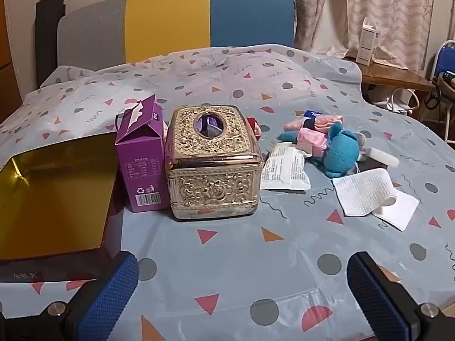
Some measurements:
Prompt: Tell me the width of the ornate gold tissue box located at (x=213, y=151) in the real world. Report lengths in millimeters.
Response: Approximately 117 mm

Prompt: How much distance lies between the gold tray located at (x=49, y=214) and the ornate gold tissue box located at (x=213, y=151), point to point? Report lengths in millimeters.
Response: Approximately 298 mm

